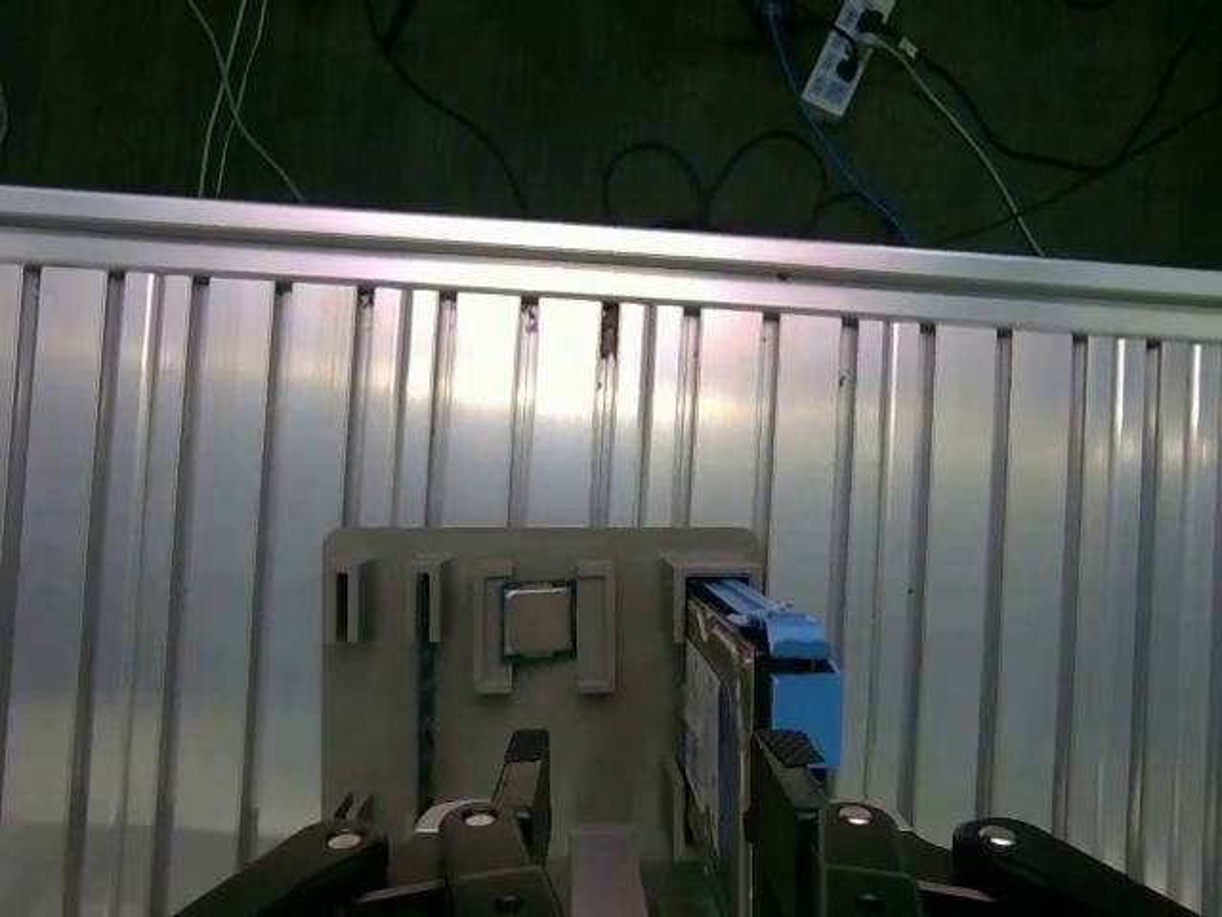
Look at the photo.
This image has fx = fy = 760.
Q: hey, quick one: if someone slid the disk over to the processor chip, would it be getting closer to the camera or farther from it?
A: farther
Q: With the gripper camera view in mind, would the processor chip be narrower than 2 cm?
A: Nope
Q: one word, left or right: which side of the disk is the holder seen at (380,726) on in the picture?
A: left
